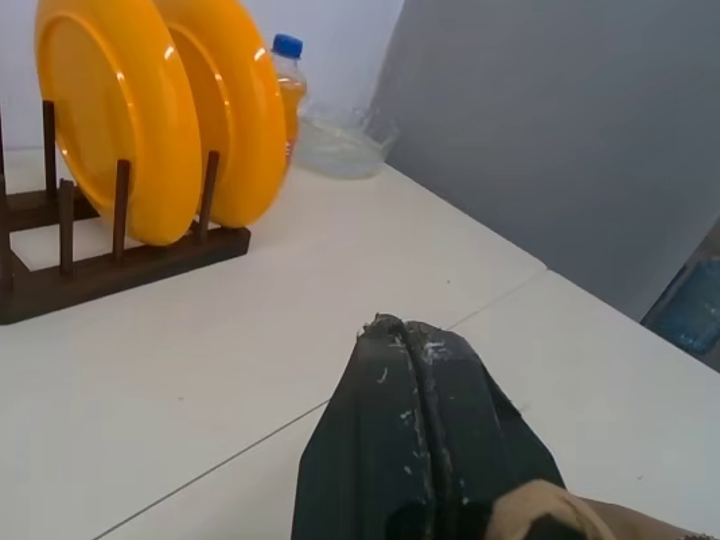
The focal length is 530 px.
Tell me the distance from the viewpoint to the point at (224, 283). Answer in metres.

Depth: 0.438 m.

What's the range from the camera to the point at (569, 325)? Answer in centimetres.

Looks like 55.9 cm.

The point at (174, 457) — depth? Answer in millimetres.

I'd estimate 297 mm.

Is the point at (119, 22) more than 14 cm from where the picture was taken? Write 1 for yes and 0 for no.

1

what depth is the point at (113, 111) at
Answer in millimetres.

It's roughly 354 mm from the lens.

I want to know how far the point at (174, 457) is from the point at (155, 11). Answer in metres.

0.259 m

